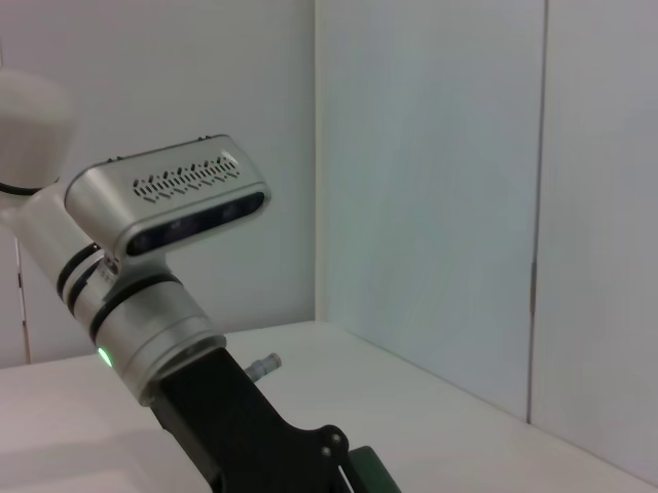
The camera sees the point at <181, 466> at a depth of 0.50m.
The distance from the camera to the point at <569, 455> is 0.54m.
Between the point at <234, 385> and the point at <50, 24>, the one that lies farther from the camera is the point at <50, 24>.
